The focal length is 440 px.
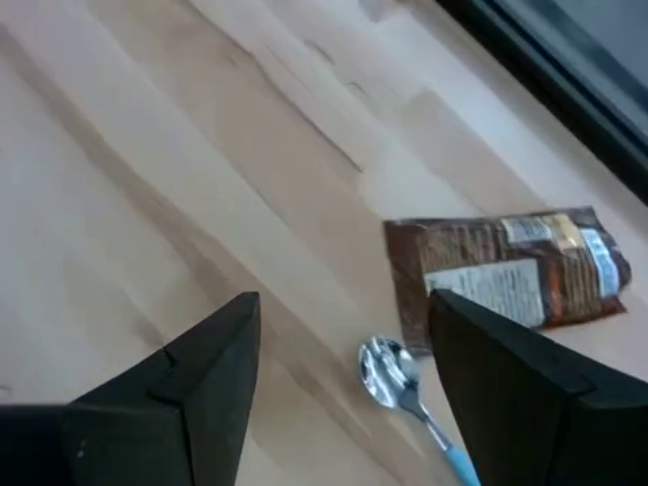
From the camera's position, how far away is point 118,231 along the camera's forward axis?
23.9cm

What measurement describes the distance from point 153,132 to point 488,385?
23.6 centimetres

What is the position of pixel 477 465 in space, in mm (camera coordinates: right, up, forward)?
(29, -43, 85)

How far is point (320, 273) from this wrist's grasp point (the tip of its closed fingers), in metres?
0.143

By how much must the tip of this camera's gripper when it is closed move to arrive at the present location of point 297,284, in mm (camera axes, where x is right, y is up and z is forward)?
(-23, -5, 140)

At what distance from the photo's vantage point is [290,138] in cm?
26.7

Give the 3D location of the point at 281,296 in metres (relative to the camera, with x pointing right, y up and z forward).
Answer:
(-0.024, -0.030, 0.246)

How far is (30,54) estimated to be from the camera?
0.253 m

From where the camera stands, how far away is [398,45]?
0.959 feet

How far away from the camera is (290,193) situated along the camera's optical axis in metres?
0.259

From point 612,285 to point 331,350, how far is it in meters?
0.160

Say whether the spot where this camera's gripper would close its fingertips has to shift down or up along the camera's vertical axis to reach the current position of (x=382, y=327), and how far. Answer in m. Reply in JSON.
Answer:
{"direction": "down", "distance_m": 0.030}

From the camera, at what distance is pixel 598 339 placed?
26.8cm

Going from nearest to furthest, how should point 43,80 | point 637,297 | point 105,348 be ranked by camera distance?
point 105,348, point 43,80, point 637,297

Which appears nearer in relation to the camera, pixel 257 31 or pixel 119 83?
pixel 119 83

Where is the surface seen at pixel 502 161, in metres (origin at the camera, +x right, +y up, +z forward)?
(0.115, 0.053, 0.285)

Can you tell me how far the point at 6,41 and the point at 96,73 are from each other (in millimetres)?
56

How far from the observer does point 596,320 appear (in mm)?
252

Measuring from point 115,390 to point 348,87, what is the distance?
0.835ft

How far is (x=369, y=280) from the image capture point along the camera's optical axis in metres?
0.256

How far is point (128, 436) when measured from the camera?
4.5 centimetres

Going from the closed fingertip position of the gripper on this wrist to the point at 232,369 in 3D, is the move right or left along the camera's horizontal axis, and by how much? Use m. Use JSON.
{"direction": "left", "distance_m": 0.024}

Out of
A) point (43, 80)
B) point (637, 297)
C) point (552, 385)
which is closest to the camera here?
point (552, 385)

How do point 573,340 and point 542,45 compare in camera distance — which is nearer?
point 573,340

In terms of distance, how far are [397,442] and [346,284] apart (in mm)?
90

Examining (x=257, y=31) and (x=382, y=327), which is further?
(x=257, y=31)

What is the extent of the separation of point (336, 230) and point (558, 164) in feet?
0.512
